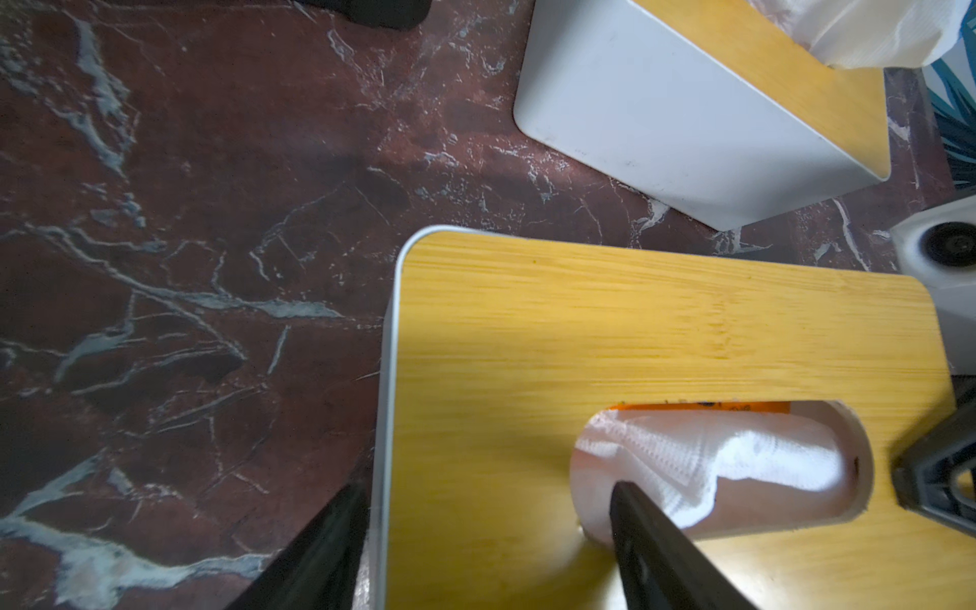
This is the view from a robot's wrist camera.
Q: Is the white tissue paper at (672, 452) located on the left relative to the gripper in this image? Return a boolean.
A: False
Q: What's the along-axis gap between the gripper tips and the white tissue paper at (672, 452)? Roughly is fine.
A: 1 centimetre.
